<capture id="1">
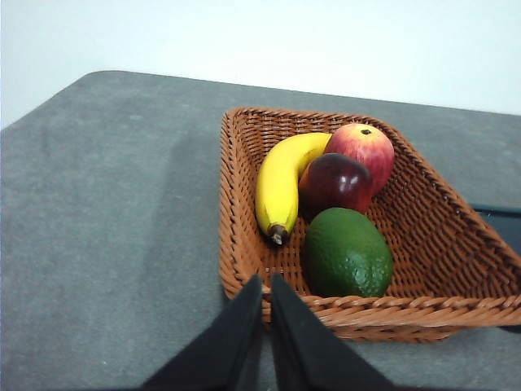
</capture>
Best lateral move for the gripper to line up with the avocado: right.
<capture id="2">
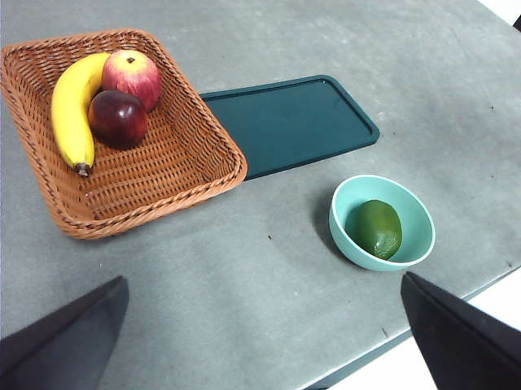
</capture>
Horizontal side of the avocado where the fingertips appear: left
